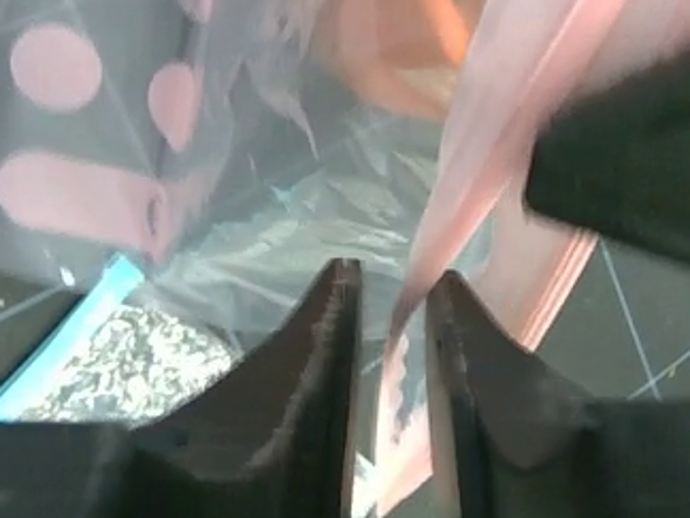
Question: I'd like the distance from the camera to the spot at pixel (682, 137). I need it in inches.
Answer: ~3.5 in

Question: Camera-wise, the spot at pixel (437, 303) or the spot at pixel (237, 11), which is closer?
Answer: The spot at pixel (437, 303)

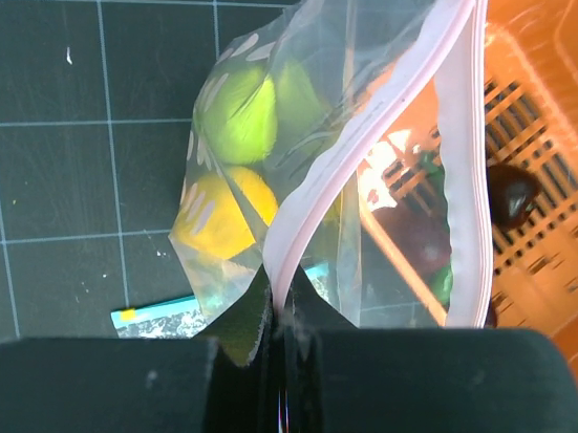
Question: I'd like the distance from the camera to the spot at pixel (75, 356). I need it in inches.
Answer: ~1.3 in

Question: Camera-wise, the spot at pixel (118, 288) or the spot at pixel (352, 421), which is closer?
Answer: The spot at pixel (352, 421)

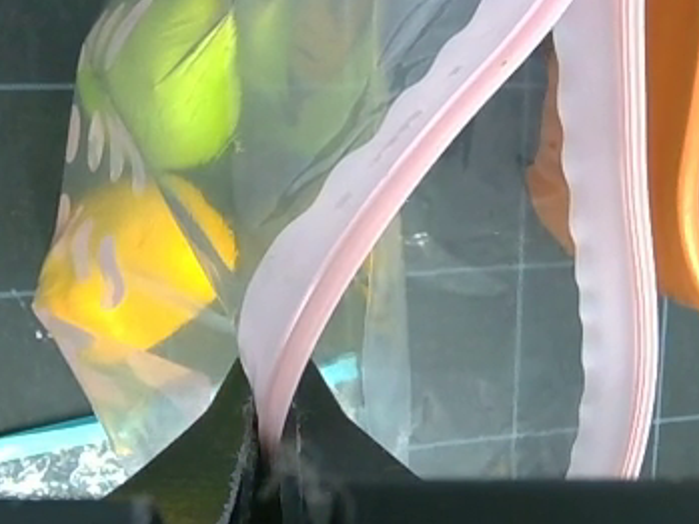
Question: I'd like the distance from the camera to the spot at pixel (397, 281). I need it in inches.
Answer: ~18.1 in

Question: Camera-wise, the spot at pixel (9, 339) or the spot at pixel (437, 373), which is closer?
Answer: The spot at pixel (9, 339)

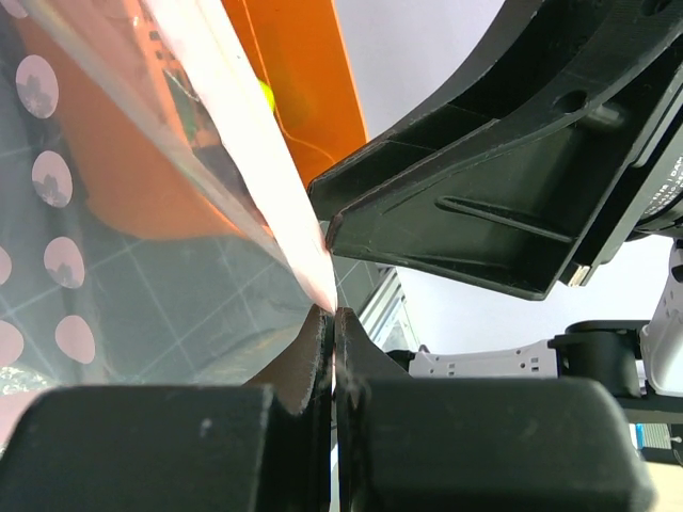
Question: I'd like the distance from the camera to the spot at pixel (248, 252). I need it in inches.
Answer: ~21.1 in

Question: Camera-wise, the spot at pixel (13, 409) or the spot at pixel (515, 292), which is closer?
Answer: The spot at pixel (515, 292)

